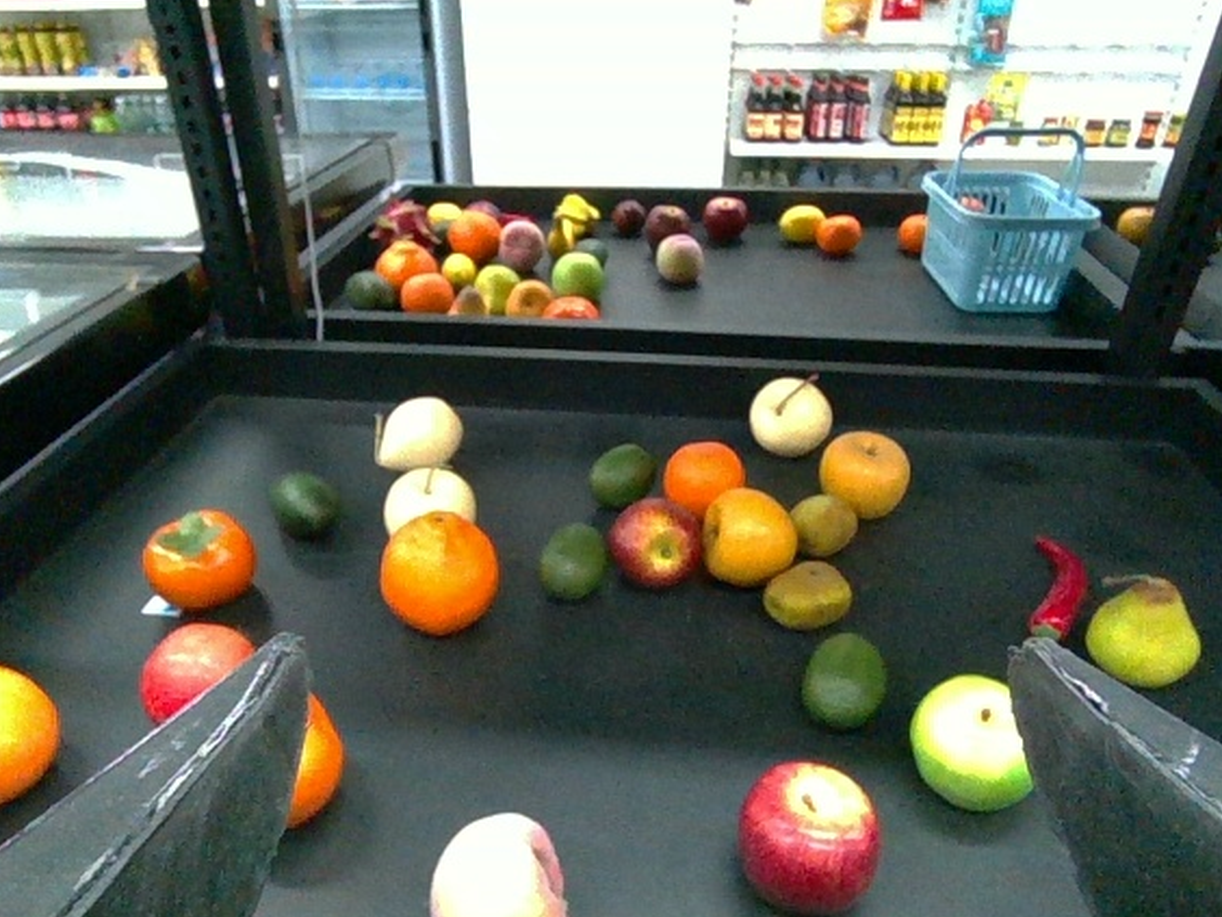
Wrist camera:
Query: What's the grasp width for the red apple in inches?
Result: Approx. 3.2 inches
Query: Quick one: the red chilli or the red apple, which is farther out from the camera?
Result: The red chilli
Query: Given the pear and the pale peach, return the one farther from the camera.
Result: The pear
